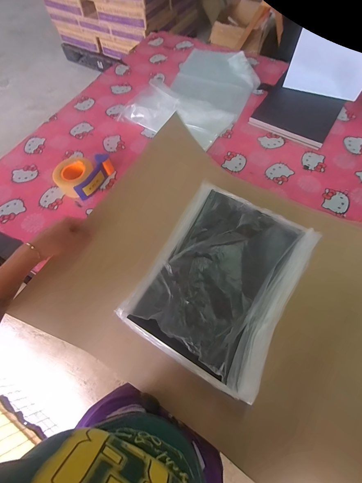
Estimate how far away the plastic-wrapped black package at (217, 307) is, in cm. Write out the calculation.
Opposite edges: (251, 202), (180, 364)
Real span ≈ 38.4 cm
Apparent span = √((251 − 180)² + (364 − 202)²) = 177 px
Focal length ≈ 230 px
Depth = focal length × real span / apparent span = 230 × 38.4 / 177 = 49.9 cm
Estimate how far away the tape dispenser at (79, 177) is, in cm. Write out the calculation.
Opposite edges: (52, 174), (112, 174)
Real span ≈ 18.3 cm
Apparent span = 112 − 52 = 60 px
Depth = focal length × real span / apparent span = 230 × 18.3 / 60 = 70.2 cm
